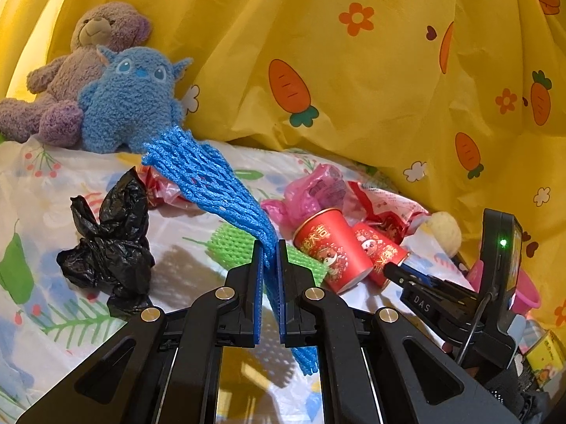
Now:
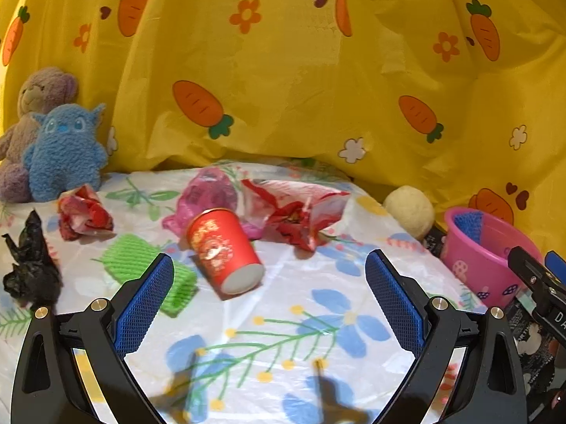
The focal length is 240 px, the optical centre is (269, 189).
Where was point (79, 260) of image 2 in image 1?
[167, 237]
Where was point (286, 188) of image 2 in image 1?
[391, 199]
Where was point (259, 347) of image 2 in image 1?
hidden
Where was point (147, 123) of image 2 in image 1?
[242, 94]
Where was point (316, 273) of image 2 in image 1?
hidden
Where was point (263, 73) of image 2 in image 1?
[364, 80]
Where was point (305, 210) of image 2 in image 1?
[406, 222]
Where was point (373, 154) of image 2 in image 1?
[429, 178]
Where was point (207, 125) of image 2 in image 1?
[291, 110]
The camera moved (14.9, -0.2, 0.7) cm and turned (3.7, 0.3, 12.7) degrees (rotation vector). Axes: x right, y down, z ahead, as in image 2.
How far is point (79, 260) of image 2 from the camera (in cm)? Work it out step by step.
Match in image 1: (167, 237)
Lens distortion: too large to triangulate
Estimated depth ≈ 22.5 cm
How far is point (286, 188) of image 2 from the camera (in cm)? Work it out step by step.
Match in image 1: (391, 199)
Lens distortion: too large to triangulate
Estimated depth ≈ 29.2 cm
